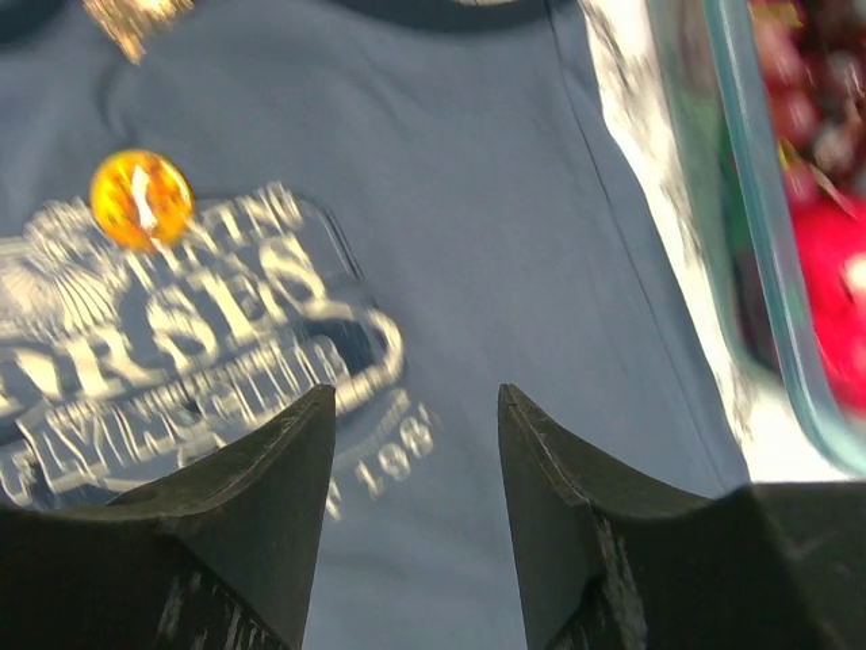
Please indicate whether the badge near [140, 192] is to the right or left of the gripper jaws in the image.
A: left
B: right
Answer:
A
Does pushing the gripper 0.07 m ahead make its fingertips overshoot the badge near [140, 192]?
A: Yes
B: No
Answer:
B
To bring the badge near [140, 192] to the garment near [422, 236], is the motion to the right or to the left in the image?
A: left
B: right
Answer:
B
